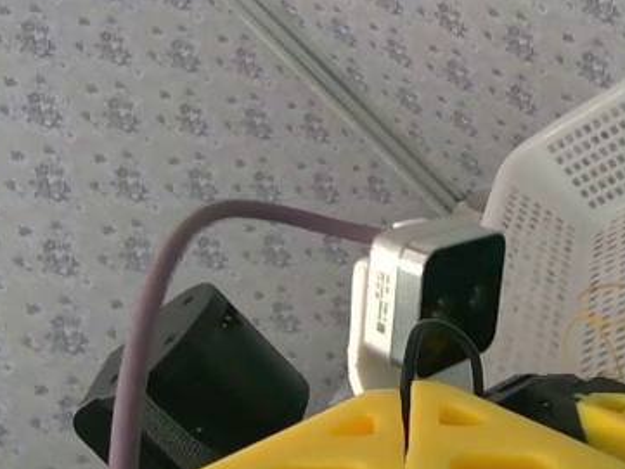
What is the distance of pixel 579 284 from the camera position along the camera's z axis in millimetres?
597

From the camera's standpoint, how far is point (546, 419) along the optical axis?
0.228 m

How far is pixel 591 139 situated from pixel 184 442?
19.89 inches

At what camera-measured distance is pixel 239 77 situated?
0.922m

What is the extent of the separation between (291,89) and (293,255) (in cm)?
23.4

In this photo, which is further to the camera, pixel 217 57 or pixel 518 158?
pixel 217 57

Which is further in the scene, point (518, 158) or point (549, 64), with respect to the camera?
point (549, 64)

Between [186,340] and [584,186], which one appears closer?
[186,340]

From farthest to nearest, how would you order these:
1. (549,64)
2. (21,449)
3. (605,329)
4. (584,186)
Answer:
(21,449) → (549,64) → (584,186) → (605,329)

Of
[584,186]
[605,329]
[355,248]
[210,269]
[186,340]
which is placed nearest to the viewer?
[186,340]

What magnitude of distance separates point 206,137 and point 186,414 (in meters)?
0.682

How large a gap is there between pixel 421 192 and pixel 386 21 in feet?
0.972

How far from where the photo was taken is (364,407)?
8.6cm

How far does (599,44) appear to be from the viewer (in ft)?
2.090

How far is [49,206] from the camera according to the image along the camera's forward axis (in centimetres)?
80.6

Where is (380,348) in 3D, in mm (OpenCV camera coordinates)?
(22, 36, 220)

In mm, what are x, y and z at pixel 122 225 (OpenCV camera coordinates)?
(-223, -12, 838)

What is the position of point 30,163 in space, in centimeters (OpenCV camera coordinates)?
(-31.7, -8.2, 80.2)

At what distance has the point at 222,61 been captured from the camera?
913mm

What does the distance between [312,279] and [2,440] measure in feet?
1.282

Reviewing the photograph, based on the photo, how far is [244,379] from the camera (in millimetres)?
254

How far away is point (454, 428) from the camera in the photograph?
0.080 metres

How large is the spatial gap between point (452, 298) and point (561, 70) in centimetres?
56.8
